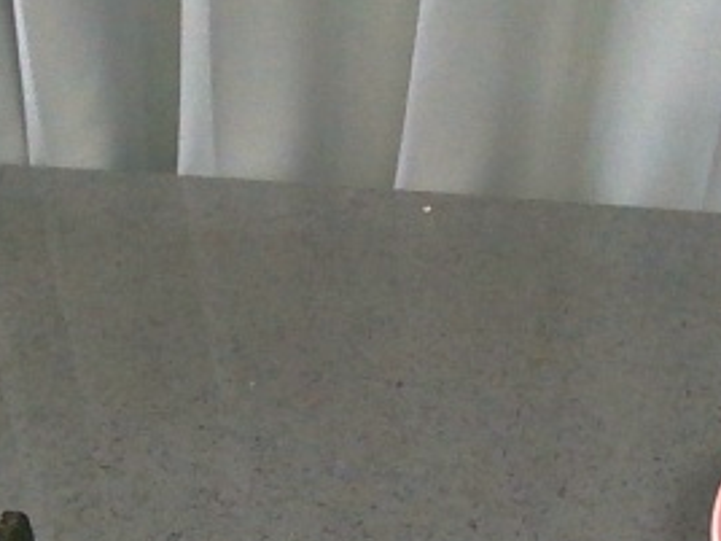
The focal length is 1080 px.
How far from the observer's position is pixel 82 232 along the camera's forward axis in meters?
0.71

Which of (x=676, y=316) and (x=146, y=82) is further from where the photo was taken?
(x=146, y=82)

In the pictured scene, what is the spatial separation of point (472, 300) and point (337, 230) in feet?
0.41

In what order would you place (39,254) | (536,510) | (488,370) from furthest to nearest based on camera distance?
(39,254) → (488,370) → (536,510)

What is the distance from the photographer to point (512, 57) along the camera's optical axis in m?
0.71

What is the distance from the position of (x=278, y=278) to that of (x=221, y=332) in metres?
0.07

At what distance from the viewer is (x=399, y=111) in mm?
757

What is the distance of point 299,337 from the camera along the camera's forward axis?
58.9 centimetres

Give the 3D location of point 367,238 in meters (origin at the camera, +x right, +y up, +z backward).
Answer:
(0.004, 0.020, -0.699)

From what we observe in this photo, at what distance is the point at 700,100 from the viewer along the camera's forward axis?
2.242ft

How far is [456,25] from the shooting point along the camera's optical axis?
69.3cm

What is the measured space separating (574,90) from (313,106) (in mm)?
179

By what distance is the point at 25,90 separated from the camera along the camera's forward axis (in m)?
0.77

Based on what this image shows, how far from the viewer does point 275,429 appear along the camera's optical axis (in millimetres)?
515

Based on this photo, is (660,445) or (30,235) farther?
(30,235)

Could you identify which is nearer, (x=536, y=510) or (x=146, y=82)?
(x=536, y=510)

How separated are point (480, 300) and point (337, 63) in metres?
0.22

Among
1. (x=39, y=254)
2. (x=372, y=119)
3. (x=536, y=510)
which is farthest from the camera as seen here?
(x=372, y=119)

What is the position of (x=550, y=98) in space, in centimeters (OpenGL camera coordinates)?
(12.8, 11.5, -73.2)

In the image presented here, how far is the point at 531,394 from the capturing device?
0.54 metres

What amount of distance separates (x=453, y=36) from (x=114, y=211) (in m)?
0.26

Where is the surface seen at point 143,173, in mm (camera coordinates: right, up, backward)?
(-160, 71, -800)

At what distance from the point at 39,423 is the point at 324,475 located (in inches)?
5.73
